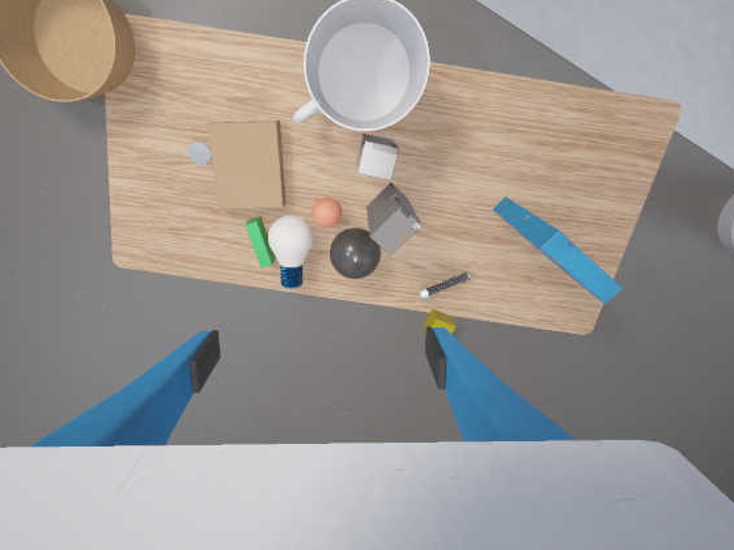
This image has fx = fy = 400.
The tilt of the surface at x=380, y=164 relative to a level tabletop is 0°.
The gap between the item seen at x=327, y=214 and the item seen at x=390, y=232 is 0.027 meters.
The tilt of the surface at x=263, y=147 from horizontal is 0°.
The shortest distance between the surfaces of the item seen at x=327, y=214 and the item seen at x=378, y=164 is 0.046 meters.
